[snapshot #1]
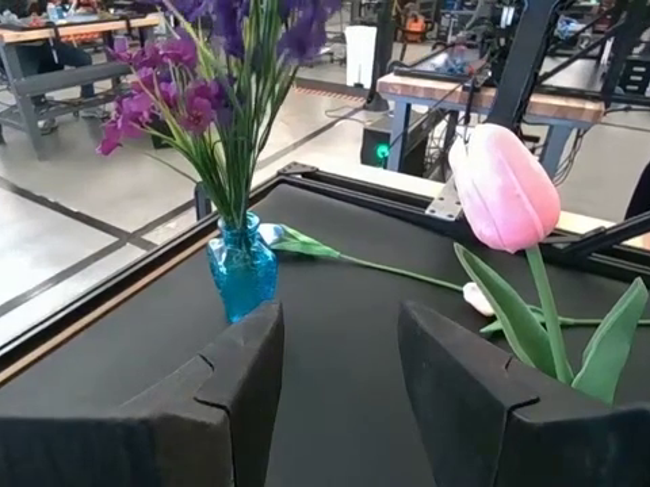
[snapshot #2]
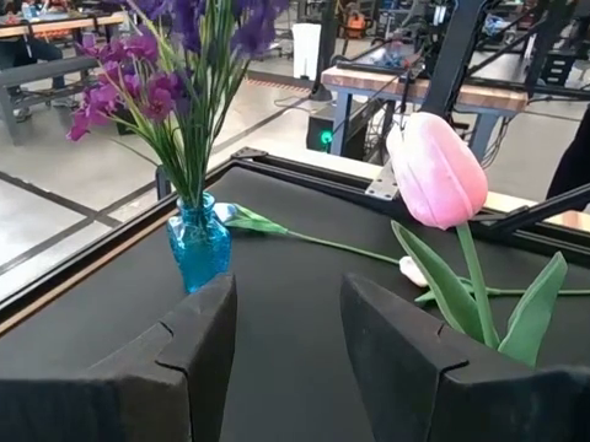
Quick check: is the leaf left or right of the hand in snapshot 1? Right
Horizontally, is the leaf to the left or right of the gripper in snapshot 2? Right
